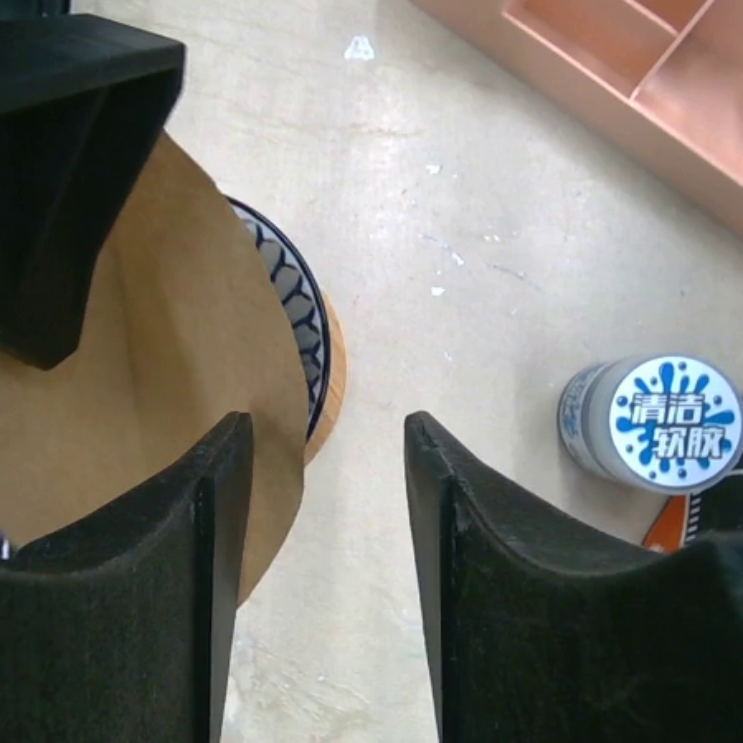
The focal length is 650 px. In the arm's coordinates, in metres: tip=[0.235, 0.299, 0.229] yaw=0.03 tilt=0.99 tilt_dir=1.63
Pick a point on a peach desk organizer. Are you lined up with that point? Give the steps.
Peach desk organizer: at (705, 58)
Where the gripper would land, going straight down: (339, 421)
Gap right in the picture ≈ 0.193 m
Gap up in the picture ≈ 0.191 m
Picture right, in the arm's axes = (cos(yaw), sin(yaw)) = (cos(0.03), sin(0.03)) = (1.000, 0.030)
Picture up, in the arm's axes = (-sin(yaw), cos(yaw)) = (-0.030, 1.000)
Move = gap right * picture right + gap up * picture up = 0.193 * (1.000, 0.030) + 0.191 * (-0.030, 1.000) = (0.187, 0.197) m
New position = tip + move = (0.235, 0.299) + (0.187, 0.197) = (0.422, 0.496) m
Distance to move = sqrt(0.187^2 + 0.197^2) = 0.272 m
Lined up (within 0.02 m)? 0.272 >= 0.02, so no
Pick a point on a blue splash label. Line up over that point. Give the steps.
Blue splash label: at (676, 416)
Where the gripper would land, going straight down: (339, 421)
Gap right in the picture ≈ 0.149 m
Gap up in the picture ≈ 0.001 m
Picture right, in the arm's axes = (cos(yaw), sin(yaw)) = (cos(0.03), sin(0.03)) = (1.000, 0.030)
Picture up, in the arm's axes = (-sin(yaw), cos(yaw)) = (-0.030, 1.000)
Move = gap right * picture right + gap up * picture up = 0.149 * (1.000, 0.030) + 0.001 * (-0.030, 1.000) = (0.149, 0.005) m
New position = tip + move = (0.235, 0.299) + (0.149, 0.005) = (0.384, 0.304) m
Distance to move = sqrt(0.149^2 + 0.005^2) = 0.149 m
Lined up before moving (within 0.02 m)? 0.149 >= 0.02, so no
